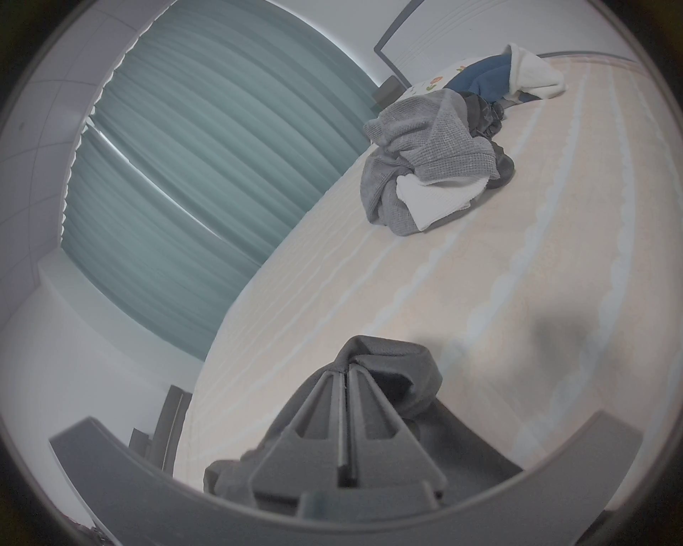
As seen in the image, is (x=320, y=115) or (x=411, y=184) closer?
(x=411, y=184)

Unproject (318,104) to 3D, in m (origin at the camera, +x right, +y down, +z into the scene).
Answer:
(-0.161, -1.219, 1.033)

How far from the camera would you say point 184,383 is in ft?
5.08

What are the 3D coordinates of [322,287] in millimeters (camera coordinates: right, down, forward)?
(-32, 24, 325)

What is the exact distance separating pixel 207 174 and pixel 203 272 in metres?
0.83

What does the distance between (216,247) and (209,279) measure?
334 millimetres

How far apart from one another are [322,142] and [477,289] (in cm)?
144.6

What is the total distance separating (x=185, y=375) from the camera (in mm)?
1615

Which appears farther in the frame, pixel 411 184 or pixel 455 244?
pixel 411 184

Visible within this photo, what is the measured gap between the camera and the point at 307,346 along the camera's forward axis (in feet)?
0.82

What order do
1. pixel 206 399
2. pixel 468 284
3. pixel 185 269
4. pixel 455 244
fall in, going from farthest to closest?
pixel 185 269 → pixel 206 399 → pixel 455 244 → pixel 468 284

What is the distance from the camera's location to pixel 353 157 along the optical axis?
1.27 metres

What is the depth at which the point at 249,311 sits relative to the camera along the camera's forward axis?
66.1 centimetres

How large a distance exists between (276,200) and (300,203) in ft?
0.58

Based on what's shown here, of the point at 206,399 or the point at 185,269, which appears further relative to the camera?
the point at 185,269

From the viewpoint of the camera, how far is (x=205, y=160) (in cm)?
103.0

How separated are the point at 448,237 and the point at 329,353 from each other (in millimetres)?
187

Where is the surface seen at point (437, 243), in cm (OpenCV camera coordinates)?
(10.5, -3.3, 18.6)

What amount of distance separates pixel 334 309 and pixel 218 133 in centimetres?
152.9

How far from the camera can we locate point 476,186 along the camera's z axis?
0.496 feet

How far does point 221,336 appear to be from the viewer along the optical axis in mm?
885

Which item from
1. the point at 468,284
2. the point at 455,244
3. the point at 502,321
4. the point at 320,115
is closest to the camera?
the point at 502,321

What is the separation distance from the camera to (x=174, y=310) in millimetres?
1502
